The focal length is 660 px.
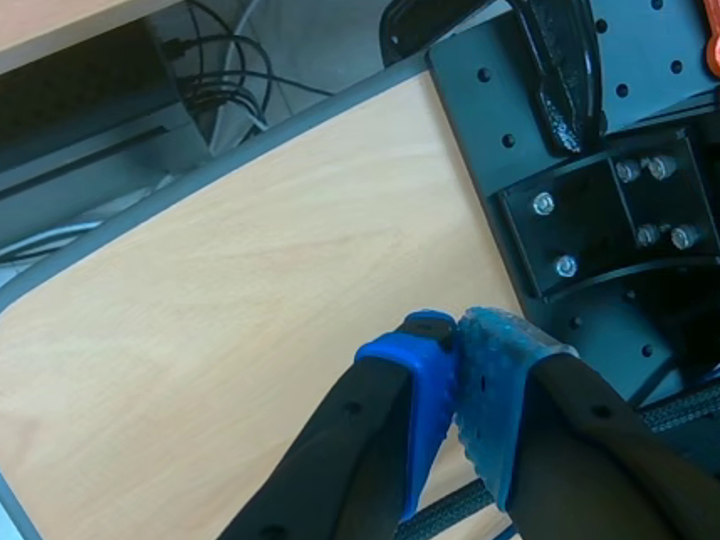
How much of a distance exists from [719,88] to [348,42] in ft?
2.67

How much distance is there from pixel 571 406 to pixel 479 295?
0.717ft

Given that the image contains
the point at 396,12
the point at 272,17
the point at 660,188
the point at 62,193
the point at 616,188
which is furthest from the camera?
the point at 272,17

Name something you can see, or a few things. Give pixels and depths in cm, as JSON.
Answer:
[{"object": "black bracket", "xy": [610, 222], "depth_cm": 29.2}]

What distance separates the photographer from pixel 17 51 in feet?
0.94

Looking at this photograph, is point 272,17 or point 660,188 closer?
point 660,188

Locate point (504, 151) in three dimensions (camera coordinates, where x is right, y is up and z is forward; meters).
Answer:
(0.065, 0.053, 0.295)

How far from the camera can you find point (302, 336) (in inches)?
11.57

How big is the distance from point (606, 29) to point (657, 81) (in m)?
0.03

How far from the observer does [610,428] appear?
0.272 ft

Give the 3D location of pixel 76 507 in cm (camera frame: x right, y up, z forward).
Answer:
(-12.2, -10.3, 28.4)

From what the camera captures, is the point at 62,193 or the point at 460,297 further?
the point at 62,193

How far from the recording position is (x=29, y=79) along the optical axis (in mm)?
436

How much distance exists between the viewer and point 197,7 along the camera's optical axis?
3.208 ft

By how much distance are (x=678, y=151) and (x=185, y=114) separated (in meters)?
0.36

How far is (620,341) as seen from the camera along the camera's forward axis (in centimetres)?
31.3

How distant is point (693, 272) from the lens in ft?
1.03

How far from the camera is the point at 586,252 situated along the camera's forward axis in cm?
29.3
